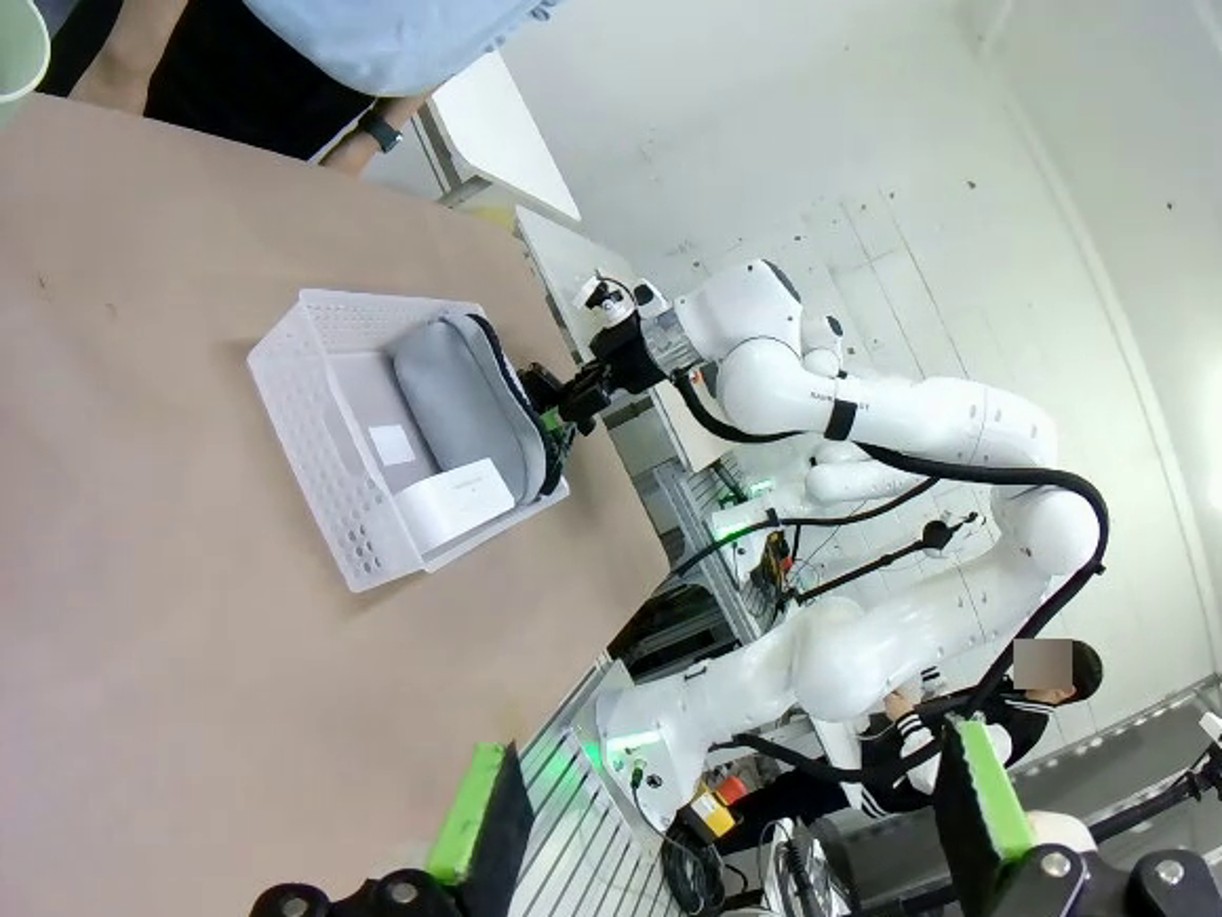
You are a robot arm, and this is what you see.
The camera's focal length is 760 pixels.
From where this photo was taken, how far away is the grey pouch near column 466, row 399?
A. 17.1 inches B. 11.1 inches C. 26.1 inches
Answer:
C
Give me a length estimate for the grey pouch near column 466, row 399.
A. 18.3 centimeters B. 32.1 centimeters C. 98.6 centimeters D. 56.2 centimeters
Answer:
A
